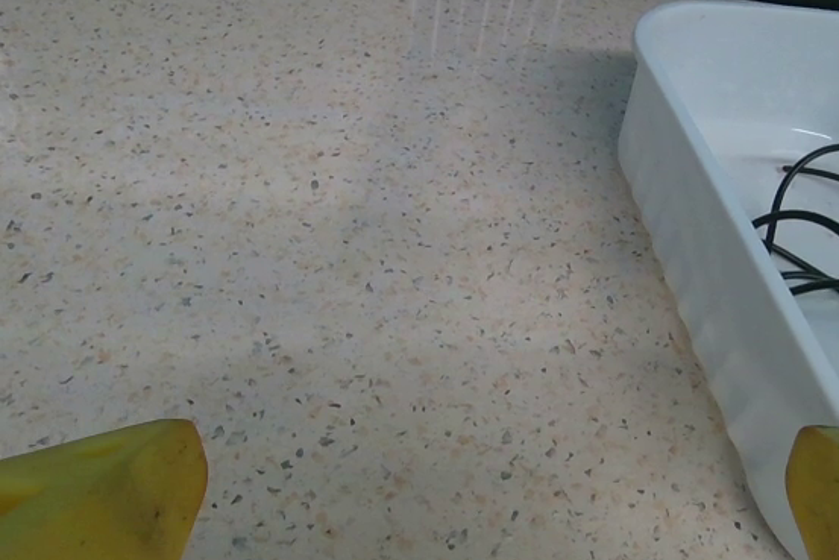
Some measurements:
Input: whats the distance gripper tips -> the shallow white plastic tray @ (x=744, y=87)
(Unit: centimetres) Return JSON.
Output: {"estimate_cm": 26.1}
